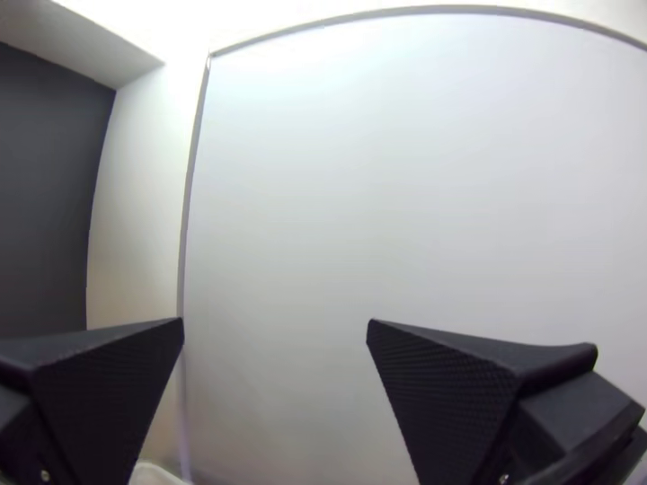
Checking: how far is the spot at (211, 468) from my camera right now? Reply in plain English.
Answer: Somewhere near 712 millimeters.
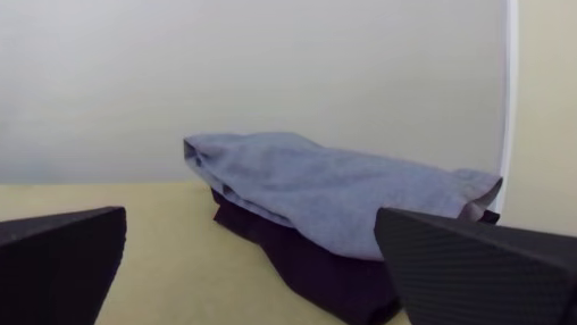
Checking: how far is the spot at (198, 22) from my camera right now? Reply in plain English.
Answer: Somewhere near 578 millimeters.
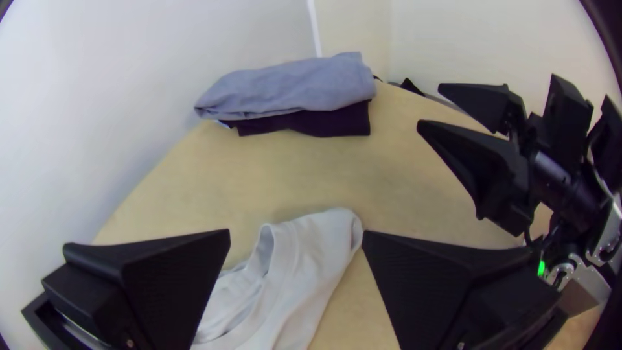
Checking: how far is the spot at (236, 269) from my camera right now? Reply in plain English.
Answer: Somewhere near 256 millimeters.
